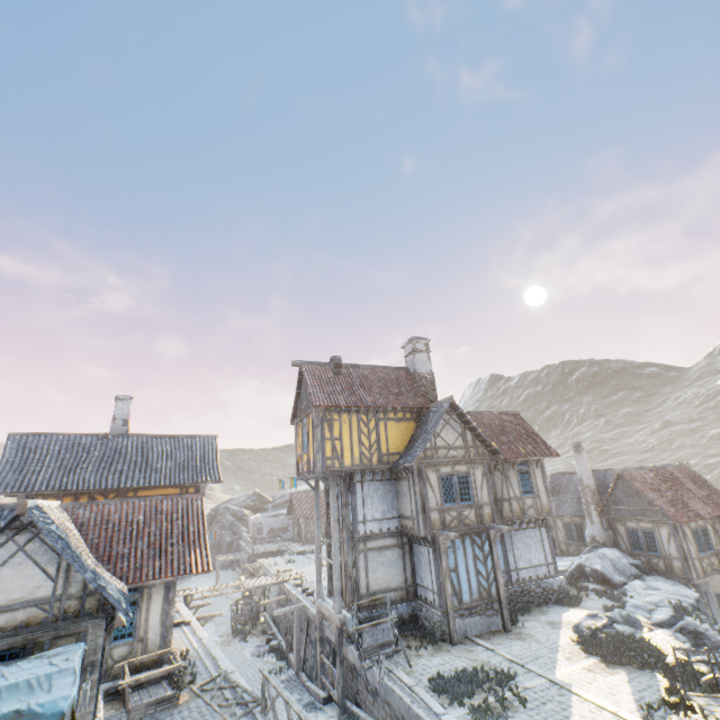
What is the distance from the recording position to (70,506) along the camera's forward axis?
48.8ft

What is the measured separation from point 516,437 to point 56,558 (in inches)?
814

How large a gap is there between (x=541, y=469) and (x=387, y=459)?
29.6 feet

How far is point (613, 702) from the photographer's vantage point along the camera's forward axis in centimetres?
1011

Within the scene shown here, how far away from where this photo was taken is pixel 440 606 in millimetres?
15070

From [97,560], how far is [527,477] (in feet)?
65.4

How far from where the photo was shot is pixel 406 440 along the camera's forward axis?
61.7ft

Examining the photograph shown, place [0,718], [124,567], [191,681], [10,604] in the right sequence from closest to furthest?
[0,718] < [10,604] < [191,681] < [124,567]

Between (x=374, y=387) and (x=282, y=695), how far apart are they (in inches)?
512

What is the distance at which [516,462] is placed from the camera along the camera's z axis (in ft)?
63.3

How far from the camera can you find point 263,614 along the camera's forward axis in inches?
843

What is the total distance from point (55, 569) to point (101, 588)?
1.40m

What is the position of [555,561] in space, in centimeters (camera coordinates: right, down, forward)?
(1034, 1069, 1906)

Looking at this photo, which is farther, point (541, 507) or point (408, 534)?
point (541, 507)

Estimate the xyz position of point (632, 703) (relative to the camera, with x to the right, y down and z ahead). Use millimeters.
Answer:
(7578, 9547, 10000)

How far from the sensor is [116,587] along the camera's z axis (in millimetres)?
10945

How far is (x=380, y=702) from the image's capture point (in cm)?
1254

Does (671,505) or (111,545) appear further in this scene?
(671,505)

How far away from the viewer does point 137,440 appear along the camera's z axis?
69.7 feet

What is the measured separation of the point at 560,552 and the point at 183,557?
26.6 metres

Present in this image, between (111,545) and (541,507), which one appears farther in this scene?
(541,507)

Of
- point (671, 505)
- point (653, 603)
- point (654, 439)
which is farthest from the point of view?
point (654, 439)

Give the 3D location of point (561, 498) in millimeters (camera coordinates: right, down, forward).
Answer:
(15952, 10975, 28438)
